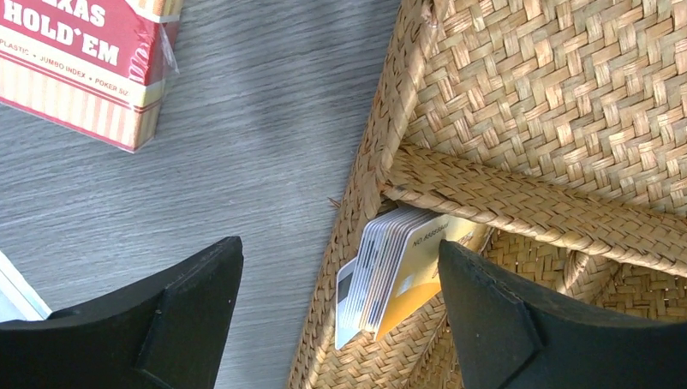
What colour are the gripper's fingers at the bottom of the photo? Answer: Black
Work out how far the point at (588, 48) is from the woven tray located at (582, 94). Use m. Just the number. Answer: 0.020
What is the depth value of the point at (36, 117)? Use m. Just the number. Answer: 0.176
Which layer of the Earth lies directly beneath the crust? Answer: The mantle
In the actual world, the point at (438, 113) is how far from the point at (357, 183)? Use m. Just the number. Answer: 0.055
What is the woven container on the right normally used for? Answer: It is normally used for storing and organising small household items.
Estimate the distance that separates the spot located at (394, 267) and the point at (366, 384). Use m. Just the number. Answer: 0.172
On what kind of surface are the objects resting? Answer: A grey, wood-grained surface
